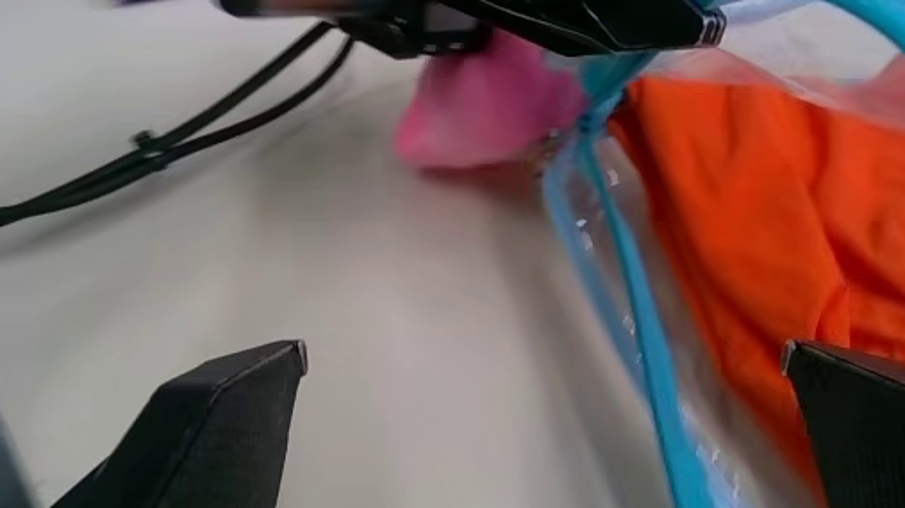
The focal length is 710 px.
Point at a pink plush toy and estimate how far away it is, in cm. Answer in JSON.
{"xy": [484, 100], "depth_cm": 21.8}
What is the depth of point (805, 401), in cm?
9.8
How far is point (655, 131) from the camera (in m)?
0.23
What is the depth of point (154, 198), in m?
0.28
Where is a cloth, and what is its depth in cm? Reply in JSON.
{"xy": [850, 236], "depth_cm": 19.5}
